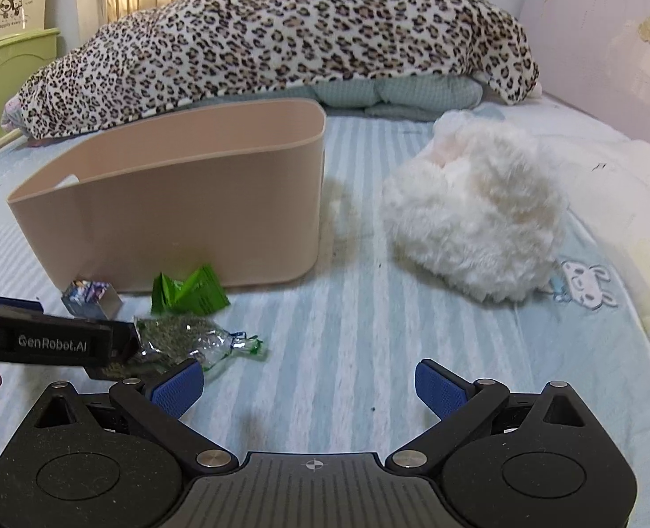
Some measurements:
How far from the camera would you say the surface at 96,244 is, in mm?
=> 215
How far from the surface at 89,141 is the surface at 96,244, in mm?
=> 213
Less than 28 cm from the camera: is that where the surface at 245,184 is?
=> yes
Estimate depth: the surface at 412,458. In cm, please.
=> 5.6
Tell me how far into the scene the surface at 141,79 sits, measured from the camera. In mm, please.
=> 619
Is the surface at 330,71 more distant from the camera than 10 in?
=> yes
